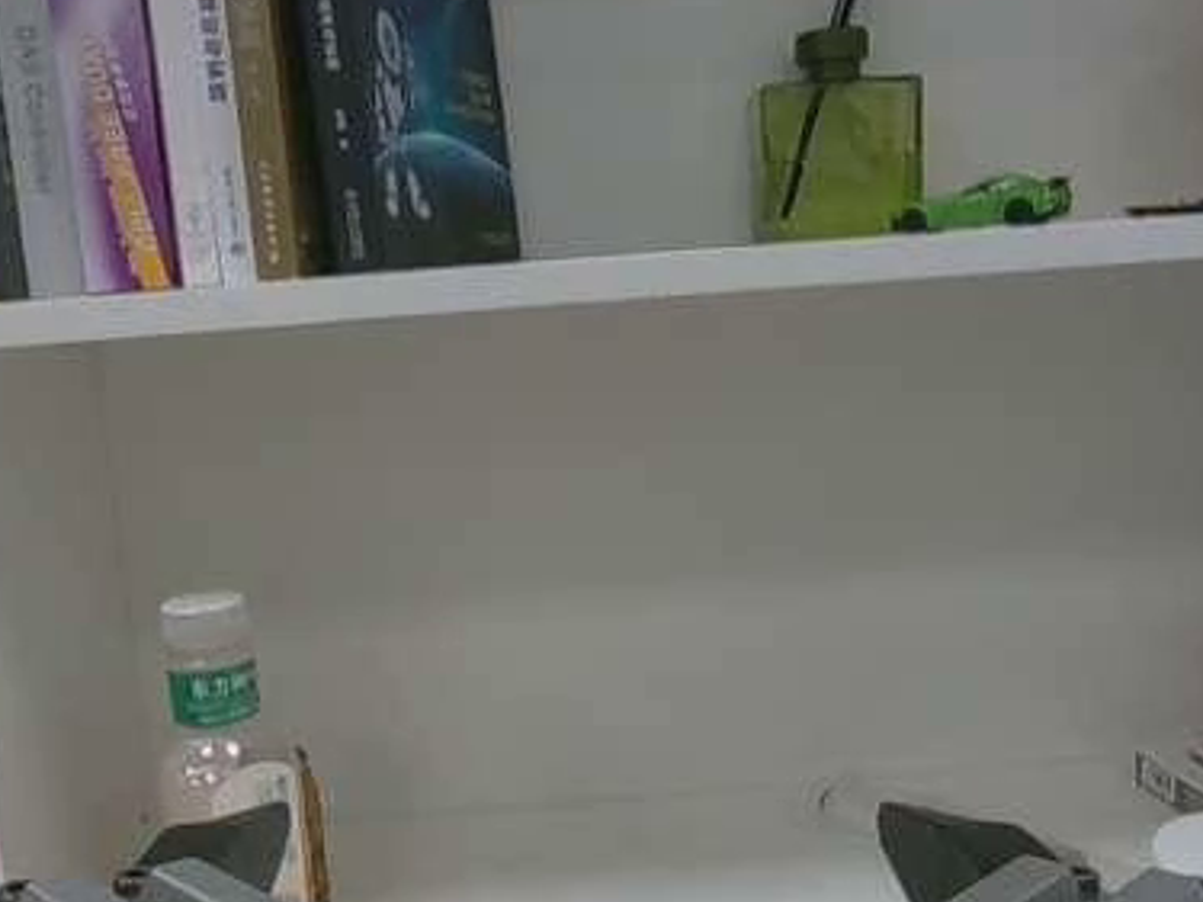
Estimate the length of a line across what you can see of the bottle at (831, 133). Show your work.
True span ≈ 9.0 cm
Endpoints: (755, 133), (919, 133)
Span in the image = 919 − 755 = 164 px
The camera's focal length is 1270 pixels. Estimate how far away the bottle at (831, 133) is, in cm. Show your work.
Distance = focal length × true span ÷ span in the image = 1270 × 9.0 ÷ 164 = 69.7 cm
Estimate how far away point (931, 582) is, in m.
0.797
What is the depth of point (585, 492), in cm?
78.0
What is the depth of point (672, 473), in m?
0.779
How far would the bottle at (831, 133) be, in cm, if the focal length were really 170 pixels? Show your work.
Distance = focal length × true span ÷ span in the image = 170 × 9.0 ÷ 164 = 9.3 cm
